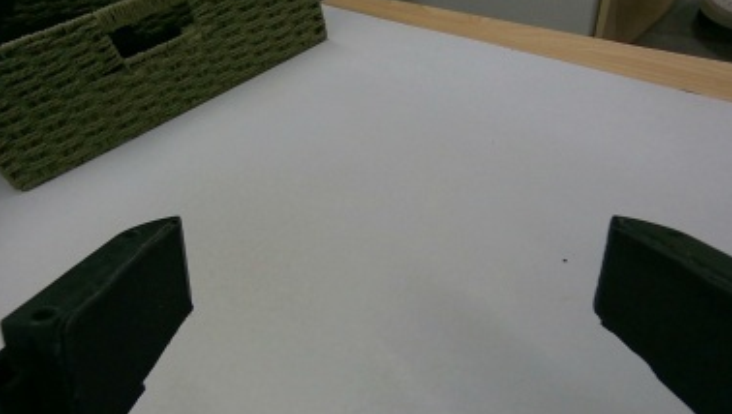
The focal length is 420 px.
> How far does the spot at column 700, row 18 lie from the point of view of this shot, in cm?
155.2
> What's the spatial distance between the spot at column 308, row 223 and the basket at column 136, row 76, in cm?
25.4
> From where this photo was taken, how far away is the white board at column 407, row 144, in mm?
343
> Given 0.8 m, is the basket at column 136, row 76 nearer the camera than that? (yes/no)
yes
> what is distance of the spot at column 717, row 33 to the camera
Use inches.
57.8
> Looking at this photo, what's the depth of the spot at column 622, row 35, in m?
1.452
